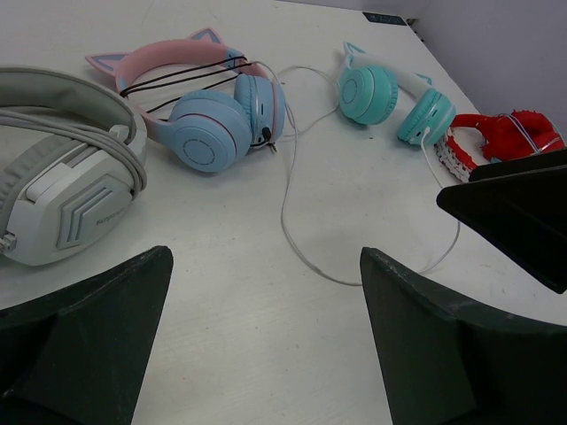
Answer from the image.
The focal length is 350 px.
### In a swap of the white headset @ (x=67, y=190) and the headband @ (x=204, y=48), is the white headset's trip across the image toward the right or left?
Right.

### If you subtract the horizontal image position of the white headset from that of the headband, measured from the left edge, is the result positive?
Yes.

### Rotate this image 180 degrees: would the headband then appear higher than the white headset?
No.

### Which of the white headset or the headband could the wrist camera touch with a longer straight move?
The headband.

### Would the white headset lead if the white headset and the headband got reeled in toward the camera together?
Yes.

